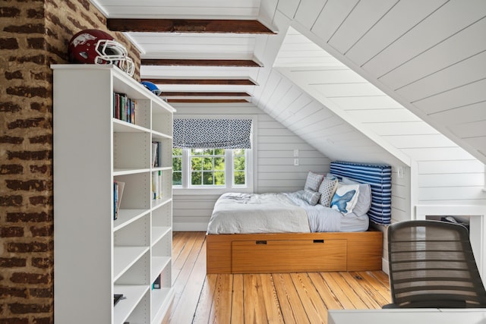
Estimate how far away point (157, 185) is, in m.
2.711
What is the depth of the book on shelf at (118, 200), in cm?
200.8
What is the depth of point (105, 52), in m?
1.631
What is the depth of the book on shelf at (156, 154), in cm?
271.5
